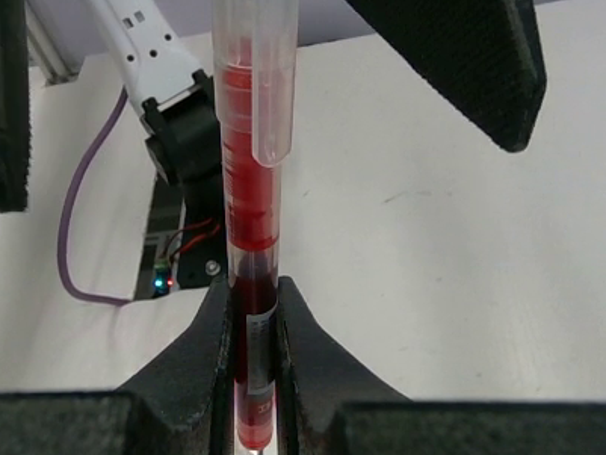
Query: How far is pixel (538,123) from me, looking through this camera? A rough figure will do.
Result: 59 cm
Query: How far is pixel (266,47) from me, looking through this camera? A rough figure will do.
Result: 8 cm
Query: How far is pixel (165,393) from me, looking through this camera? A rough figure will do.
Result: 8 cm
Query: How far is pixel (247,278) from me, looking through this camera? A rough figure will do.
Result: 11 cm
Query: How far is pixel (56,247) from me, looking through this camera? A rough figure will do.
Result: 61 cm
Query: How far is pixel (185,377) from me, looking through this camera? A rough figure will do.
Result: 8 cm
